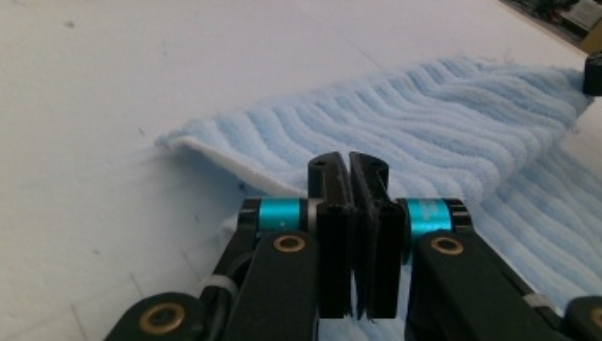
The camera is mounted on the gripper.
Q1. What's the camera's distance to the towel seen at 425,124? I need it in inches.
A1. The camera is 8.8 inches from the towel seen at 425,124.

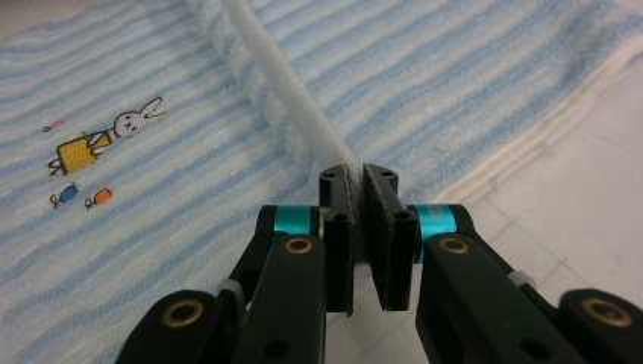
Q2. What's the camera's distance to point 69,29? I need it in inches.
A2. The camera is 8.5 inches from point 69,29.

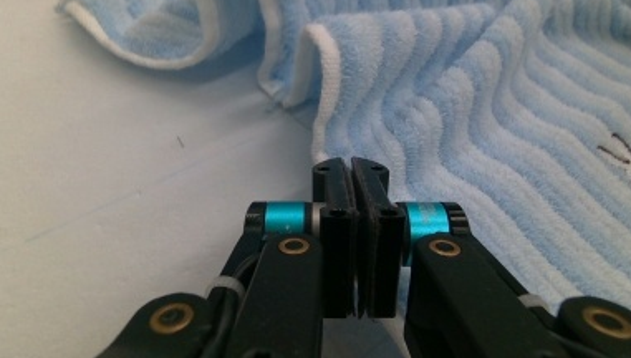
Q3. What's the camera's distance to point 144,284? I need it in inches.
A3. The camera is 4.0 inches from point 144,284.

